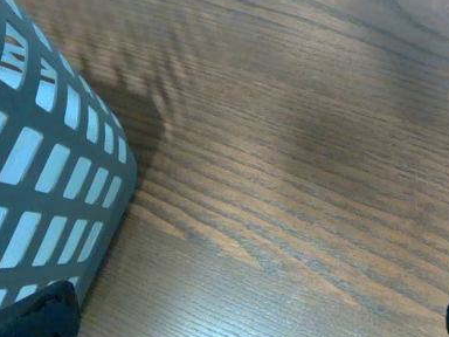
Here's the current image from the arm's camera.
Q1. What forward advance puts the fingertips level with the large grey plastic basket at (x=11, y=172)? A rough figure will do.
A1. 65 millimetres from the fingertips.

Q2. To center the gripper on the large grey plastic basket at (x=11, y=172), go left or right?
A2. The answer is left.

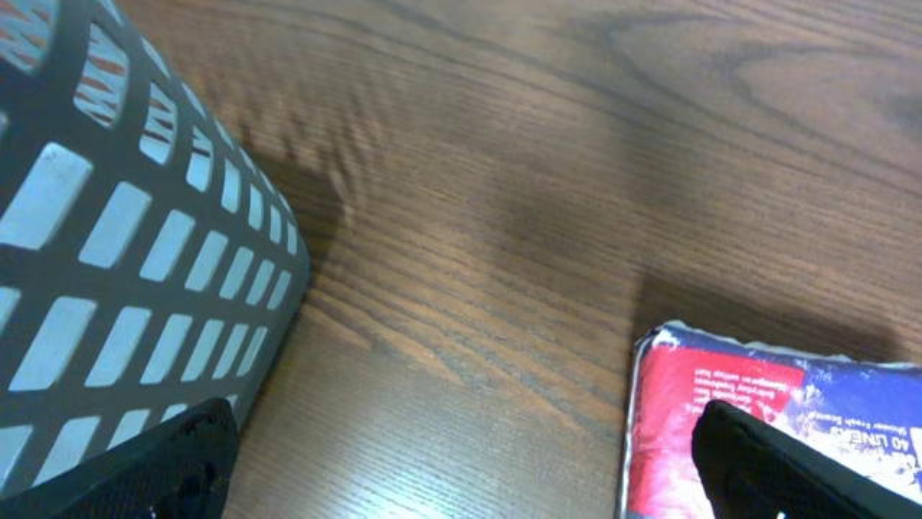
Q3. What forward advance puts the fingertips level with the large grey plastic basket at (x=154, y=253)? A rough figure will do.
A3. 65 millimetres from the fingertips.

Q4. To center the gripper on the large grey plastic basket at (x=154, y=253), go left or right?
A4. The answer is left.

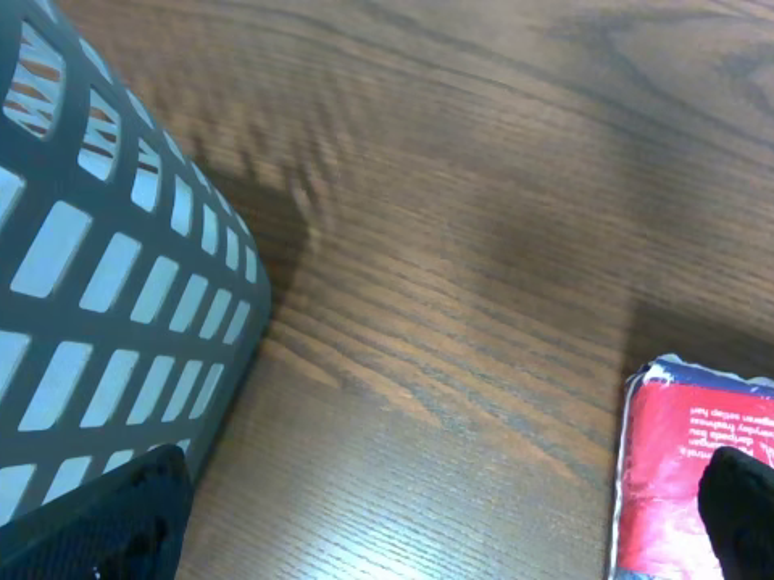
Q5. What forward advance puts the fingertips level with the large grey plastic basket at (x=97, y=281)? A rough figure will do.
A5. 65 millimetres from the fingertips.

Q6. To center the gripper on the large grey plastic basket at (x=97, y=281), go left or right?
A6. The answer is left.

